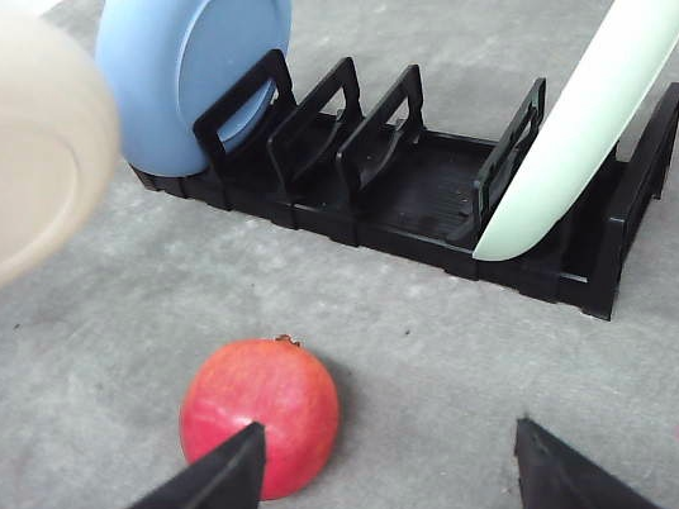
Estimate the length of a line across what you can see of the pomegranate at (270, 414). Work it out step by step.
True size ≈ 7.5 cm
Opposite edges: (196, 377), (332, 446)
Size in pixels = √((332 - 196)² + (446 - 377)²) = 153 px
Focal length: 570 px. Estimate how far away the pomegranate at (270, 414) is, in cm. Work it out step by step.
Distance from the camera = focal length · true size / size in pixels = 570 · 7.5 / 153 = 27.9 cm
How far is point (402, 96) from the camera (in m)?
0.396
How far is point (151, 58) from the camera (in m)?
0.352
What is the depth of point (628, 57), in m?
0.211
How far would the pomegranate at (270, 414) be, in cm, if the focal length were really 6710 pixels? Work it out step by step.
Distance from the camera = focal length · true size / size in pixels = 6710 · 7.5 / 153 = 328.9 cm
